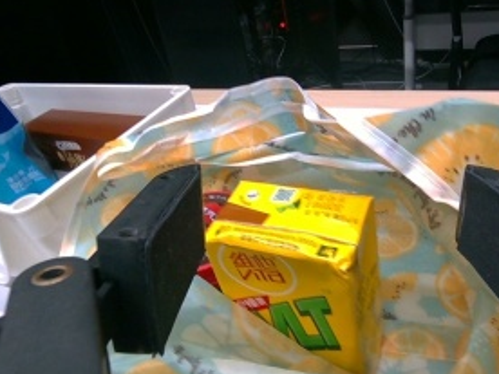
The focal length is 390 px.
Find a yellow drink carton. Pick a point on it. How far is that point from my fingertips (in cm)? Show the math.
Where the fingertips would meet: at (327, 187), depth ≈ 11.2 cm
Yellow drink carton: at (291, 253), depth ≈ 14.6 cm
Ahead = object depth − fingertip depth = 14.6 − 11.2 = 3.4 cm
Right of the fingertips ≈ -1.0 cm
Down from the fingertips ≈ 2.7 cm
Total distance = √(ahead² + right² + down²) = √(3.4² + (-1.0)² + 2.7²) = 4.5 cm
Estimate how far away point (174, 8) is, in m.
1.502
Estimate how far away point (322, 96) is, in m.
0.516
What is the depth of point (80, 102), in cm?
45.0
